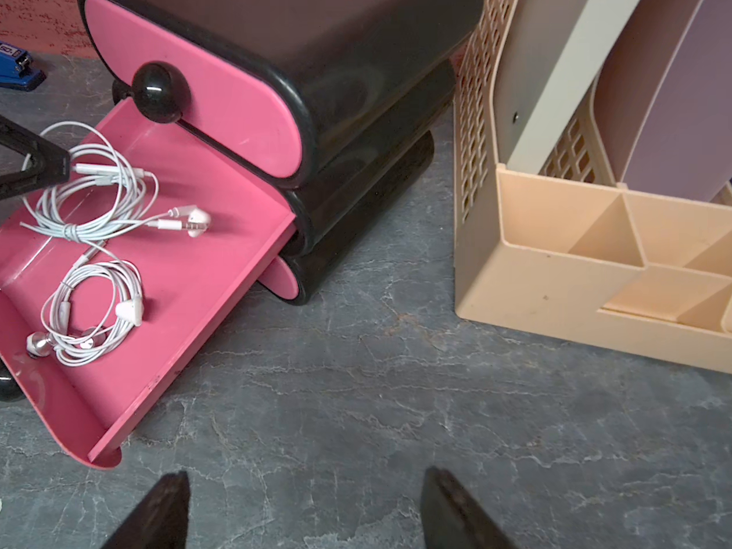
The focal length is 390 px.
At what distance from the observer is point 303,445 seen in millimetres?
259

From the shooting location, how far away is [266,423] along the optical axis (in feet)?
0.86

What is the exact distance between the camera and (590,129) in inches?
13.68

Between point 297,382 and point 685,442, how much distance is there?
26.8 cm

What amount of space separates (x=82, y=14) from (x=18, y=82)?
1.010 feet

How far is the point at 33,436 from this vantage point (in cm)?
22.8

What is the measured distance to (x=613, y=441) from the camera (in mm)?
300

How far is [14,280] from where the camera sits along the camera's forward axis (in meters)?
0.25

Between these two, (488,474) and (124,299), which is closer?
(124,299)

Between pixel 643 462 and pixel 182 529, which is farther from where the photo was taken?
pixel 643 462

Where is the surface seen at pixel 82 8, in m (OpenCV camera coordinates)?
(-0.180, -0.158, 0.220)

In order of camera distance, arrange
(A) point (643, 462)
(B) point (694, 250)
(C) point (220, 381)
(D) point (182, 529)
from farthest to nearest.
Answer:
(B) point (694, 250) > (A) point (643, 462) > (C) point (220, 381) > (D) point (182, 529)

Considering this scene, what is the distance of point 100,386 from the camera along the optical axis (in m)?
0.23

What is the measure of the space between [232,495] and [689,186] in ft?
1.18

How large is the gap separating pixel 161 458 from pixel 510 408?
0.24 meters

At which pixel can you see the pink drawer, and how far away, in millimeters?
[209,257], 256 millimeters

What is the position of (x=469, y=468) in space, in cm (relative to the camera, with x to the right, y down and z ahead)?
(6.4, 11.8, 27.2)

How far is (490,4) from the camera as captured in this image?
0.41 meters
